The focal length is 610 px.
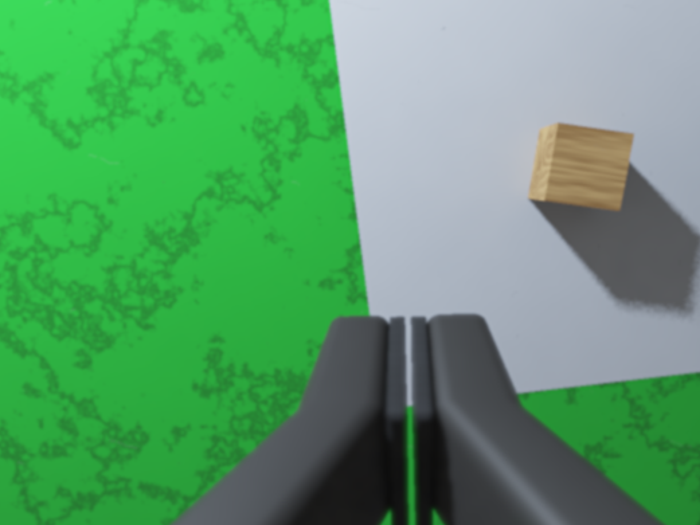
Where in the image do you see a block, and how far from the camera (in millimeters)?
(581, 165), 310 millimeters

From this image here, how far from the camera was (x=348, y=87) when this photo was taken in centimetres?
35.3

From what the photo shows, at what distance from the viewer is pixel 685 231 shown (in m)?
0.349

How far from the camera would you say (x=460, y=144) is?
352 mm

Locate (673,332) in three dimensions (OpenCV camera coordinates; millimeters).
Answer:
(201, 43, 358)

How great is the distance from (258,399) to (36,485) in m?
0.153

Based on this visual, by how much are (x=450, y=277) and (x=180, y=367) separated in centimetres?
17.5

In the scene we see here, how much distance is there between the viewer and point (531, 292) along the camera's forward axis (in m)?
0.361

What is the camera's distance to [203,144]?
364 mm

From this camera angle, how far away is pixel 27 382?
39.1 centimetres

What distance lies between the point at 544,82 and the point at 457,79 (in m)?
0.051

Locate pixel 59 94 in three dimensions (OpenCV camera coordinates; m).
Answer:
(-0.165, -0.096, 0.366)

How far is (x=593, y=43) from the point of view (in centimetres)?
33.9

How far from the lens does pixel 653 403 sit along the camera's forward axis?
365mm
